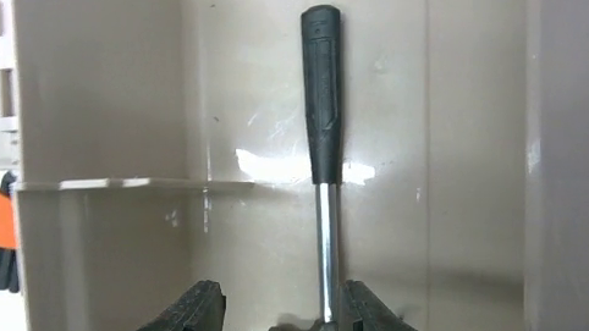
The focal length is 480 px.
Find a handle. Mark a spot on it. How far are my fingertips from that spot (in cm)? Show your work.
Where the fingertips would meet: at (280, 293), depth ≈ 14.9 cm
Handle: at (323, 18), depth ≈ 21.9 cm
Forward = object depth − fingertip depth = 21.9 − 14.9 = 7.0 cm
Right of the fingertips ≈ 1.7 cm
Down from the fingertips ≈ -11.6 cm
Distance = √(forward² + right² + down²) = √(7.0² + 1.7² + (-11.6)²) = 13.7 cm
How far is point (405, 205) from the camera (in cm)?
22.9
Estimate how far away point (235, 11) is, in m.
0.239
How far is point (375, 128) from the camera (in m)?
0.231
